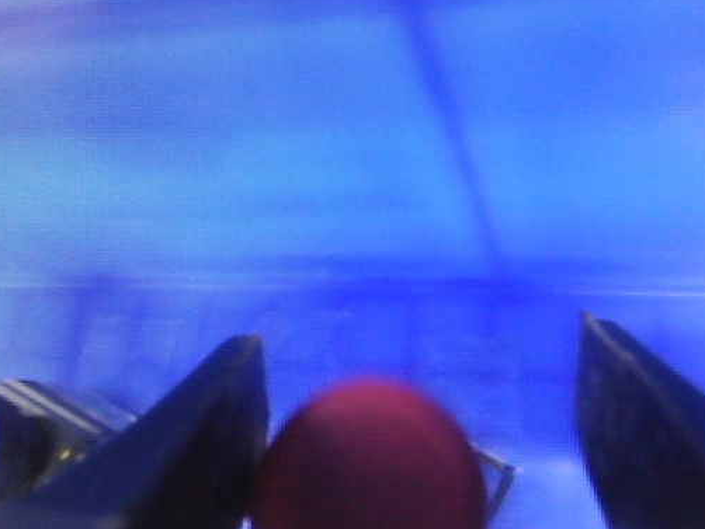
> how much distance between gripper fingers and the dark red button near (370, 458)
~2.0 centimeters
